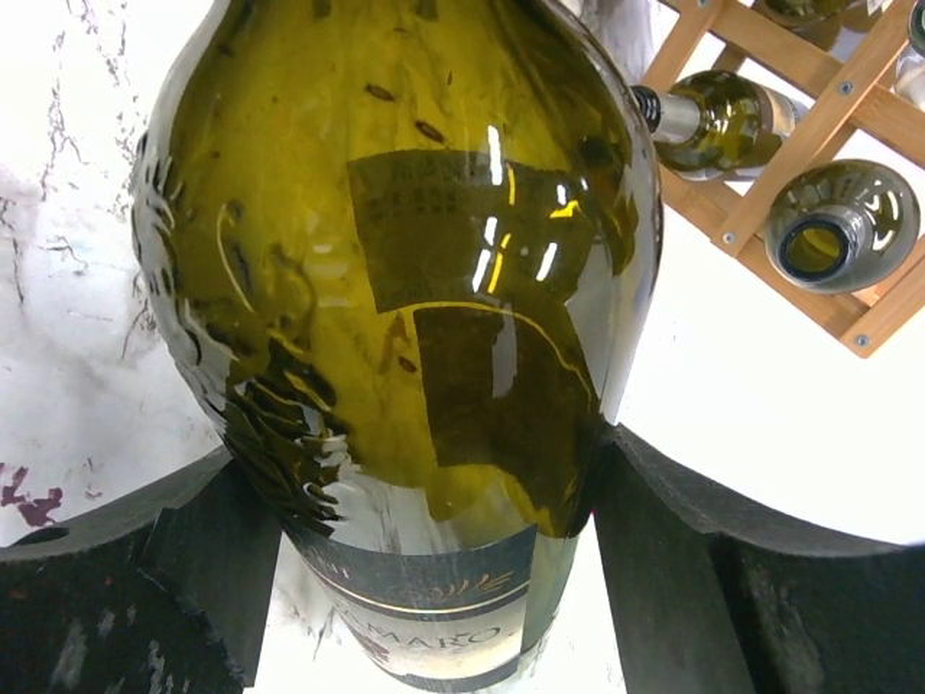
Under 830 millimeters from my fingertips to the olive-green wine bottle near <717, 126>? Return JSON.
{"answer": true}
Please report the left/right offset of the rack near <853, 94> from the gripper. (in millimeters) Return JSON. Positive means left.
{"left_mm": -231}
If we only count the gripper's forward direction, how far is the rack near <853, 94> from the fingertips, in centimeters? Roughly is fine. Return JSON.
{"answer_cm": 24}
